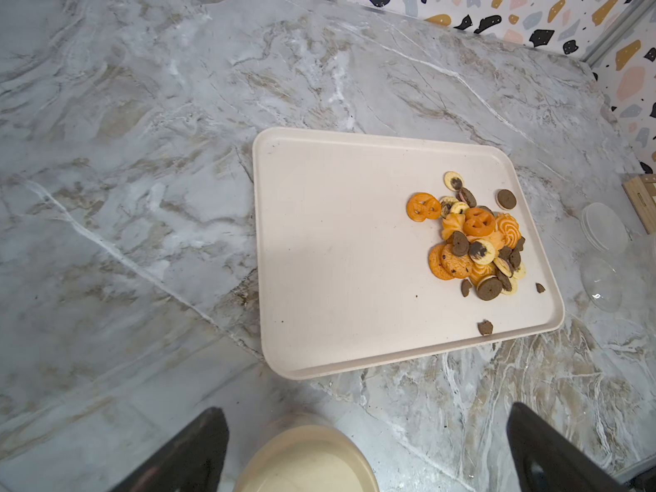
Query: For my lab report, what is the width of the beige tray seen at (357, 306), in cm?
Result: 26.8 cm
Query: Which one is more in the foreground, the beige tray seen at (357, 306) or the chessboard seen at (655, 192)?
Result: The beige tray
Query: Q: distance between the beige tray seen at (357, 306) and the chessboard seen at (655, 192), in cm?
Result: 59.3 cm
